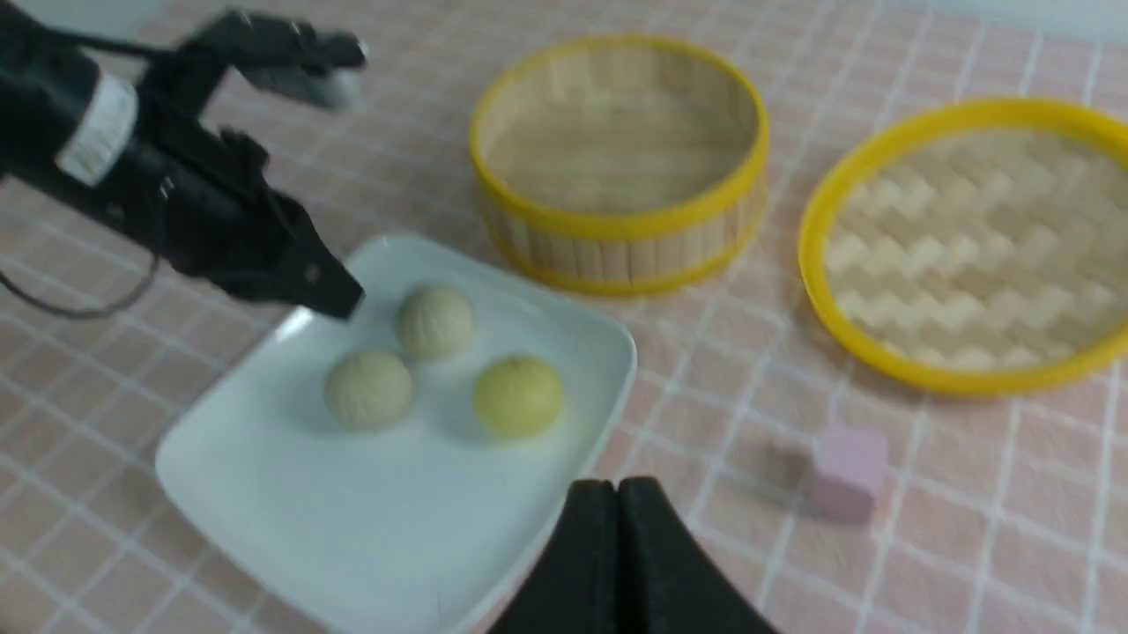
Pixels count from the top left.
- Please provide the camera-relative position of the yellow bun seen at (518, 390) as an (x, y, z) triple in cm, using the convention x right, y up, z backward.
= (-3.6, -3.5, -46.6)
